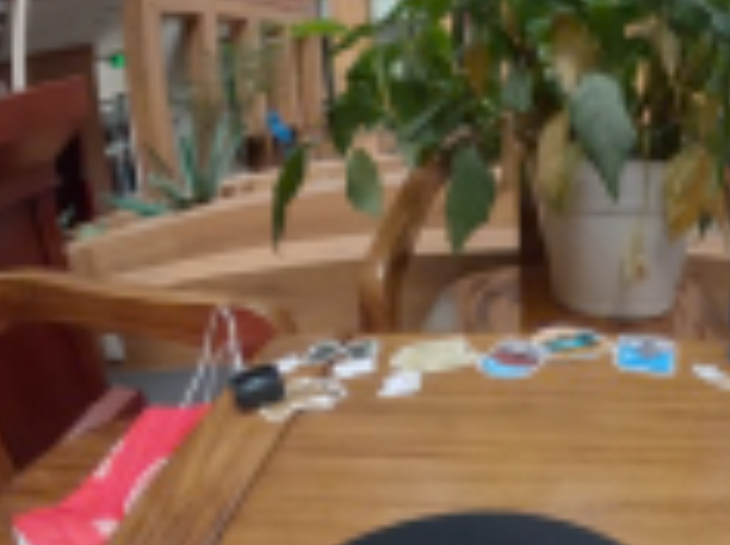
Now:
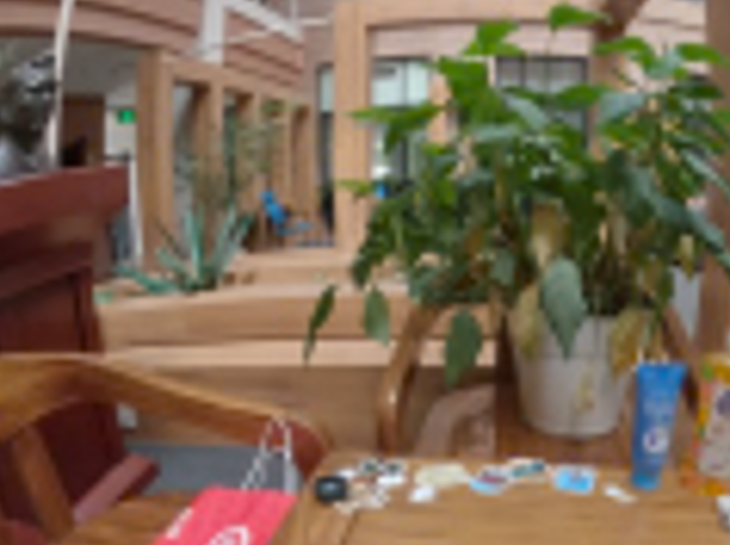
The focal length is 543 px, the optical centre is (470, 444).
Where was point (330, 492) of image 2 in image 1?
[256, 391]
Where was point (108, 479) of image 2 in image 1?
[84, 420]
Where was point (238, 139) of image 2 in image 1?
[235, 62]
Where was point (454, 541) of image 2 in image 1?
[449, 463]
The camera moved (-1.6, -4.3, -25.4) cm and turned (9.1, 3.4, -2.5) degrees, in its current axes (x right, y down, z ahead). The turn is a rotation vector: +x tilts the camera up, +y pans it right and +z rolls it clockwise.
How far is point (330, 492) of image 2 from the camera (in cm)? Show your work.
Same point in image 1: (256, 391)
Lens distortion: too large to triangulate
Depth ≈ 61.9 cm
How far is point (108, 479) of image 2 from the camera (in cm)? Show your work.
Same point in image 1: (84, 420)
Lens distortion: too large to triangulate
Depth ≈ 146.3 cm
